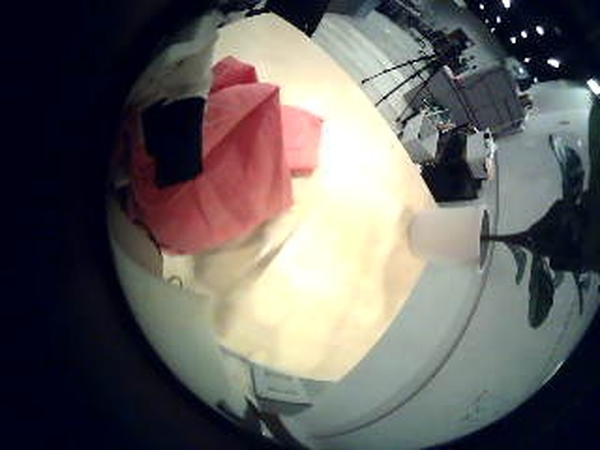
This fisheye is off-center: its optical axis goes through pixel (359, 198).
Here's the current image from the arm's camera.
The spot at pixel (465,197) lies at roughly 41.6 inches from the camera.
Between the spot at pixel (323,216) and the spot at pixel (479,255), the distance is 14.1 inches.
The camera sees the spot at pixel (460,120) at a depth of 57.6 inches.
